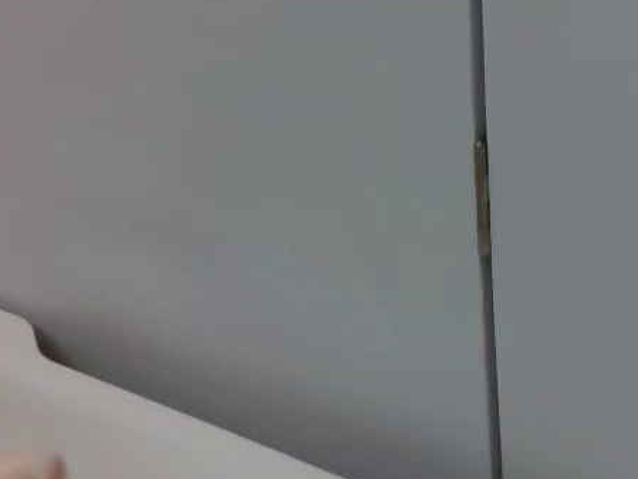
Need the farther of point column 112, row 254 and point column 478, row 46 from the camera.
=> Point column 112, row 254
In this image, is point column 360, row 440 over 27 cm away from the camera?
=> Yes
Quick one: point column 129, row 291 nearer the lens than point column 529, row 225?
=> No
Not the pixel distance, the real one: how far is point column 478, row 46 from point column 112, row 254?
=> Roughly 26.4 cm
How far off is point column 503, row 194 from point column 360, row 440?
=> Roughly 17.6 cm
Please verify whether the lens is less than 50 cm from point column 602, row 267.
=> Yes
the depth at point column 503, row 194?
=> Roughly 30.3 cm
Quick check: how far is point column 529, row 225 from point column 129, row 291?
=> Roughly 25.1 cm
